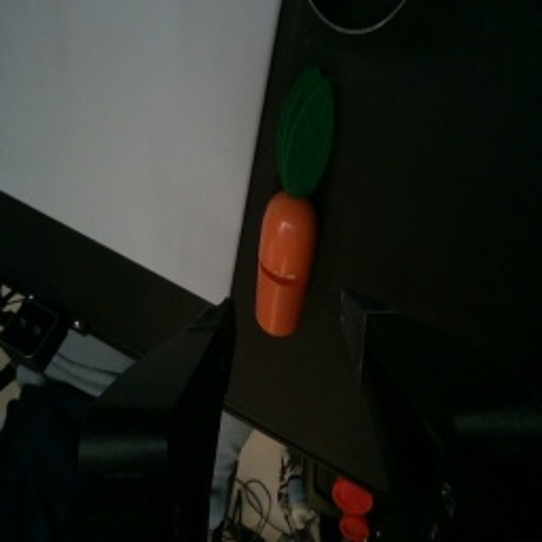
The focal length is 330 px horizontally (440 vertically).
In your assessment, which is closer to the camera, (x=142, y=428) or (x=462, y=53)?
(x=142, y=428)

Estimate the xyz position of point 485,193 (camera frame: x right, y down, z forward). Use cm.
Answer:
(11.5, -3.1, 17.8)

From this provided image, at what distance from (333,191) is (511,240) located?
10.0 centimetres

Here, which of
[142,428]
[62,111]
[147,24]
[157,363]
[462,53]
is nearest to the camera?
[142,428]

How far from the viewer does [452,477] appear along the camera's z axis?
0.072 meters

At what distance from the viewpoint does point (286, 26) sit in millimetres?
176

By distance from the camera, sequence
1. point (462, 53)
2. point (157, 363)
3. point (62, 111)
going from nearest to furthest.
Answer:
point (157, 363) < point (462, 53) < point (62, 111)

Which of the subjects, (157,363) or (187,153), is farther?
(187,153)

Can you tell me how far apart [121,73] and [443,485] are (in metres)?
0.239

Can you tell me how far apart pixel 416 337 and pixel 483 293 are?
13.3cm

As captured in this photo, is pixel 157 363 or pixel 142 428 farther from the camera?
pixel 157 363

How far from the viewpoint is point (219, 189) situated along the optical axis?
22.8cm

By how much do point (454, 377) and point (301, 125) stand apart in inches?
5.13

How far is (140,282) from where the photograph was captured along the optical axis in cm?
29.4

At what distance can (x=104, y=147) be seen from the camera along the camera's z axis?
0.804 feet

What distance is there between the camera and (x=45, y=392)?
1.703ft

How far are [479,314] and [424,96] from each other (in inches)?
4.23

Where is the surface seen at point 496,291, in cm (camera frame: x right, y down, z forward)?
(13.3, 1.0, 19.6)

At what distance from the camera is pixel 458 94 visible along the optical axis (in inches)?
6.45

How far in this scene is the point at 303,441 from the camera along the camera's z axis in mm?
308

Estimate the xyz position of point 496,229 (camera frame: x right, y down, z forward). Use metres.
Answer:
(0.124, -0.017, 0.183)

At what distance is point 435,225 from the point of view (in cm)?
19.2

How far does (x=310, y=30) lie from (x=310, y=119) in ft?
0.112
